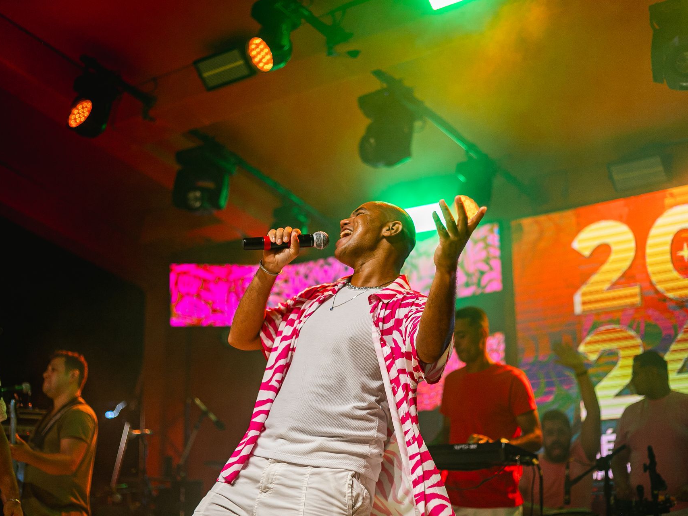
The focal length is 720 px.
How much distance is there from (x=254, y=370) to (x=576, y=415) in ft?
12.3

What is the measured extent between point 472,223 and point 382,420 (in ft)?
2.14

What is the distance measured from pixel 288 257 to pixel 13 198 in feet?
18.1

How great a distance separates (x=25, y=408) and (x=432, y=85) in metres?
3.94

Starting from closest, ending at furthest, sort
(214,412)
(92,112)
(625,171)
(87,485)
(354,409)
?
(354,409) < (87,485) < (92,112) < (625,171) < (214,412)

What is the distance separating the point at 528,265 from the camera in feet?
23.4

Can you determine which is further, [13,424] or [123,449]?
[123,449]

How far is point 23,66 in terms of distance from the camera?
5476 mm

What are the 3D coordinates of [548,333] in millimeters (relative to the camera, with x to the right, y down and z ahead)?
(1962, 721, 6873)

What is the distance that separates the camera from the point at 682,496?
420 cm

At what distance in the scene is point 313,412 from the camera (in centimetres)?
202

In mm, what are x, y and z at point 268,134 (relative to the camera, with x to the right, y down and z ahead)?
(-723, -1179, 6842)

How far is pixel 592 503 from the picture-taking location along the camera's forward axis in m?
6.03

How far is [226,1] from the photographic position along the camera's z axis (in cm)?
489

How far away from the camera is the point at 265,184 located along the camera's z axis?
7.81 m

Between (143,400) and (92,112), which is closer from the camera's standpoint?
(92,112)

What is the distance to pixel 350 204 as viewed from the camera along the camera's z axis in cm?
827

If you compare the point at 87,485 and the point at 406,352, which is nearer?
the point at 406,352

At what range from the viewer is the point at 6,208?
6772 millimetres

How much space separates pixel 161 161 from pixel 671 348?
4.92 m

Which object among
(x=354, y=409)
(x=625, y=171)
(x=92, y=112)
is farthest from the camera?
(x=625, y=171)

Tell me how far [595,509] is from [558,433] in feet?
2.32

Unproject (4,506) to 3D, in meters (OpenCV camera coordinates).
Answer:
(-1.49, 1.09, 3.15)
